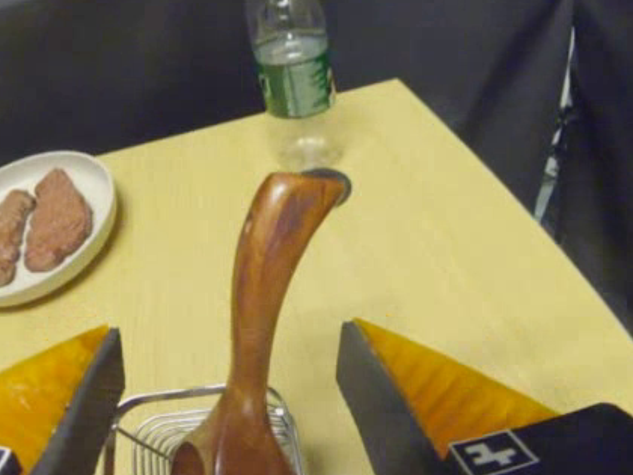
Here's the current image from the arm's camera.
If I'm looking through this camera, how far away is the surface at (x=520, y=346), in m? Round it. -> 0.27 metres
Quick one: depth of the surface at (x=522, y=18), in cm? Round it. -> 62 centimetres
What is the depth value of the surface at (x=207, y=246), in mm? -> 368 millimetres
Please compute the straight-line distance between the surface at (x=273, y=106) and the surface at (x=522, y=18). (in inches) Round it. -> 20 inches
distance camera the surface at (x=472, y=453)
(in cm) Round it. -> 8 centimetres
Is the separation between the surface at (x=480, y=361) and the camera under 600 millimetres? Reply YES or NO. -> YES
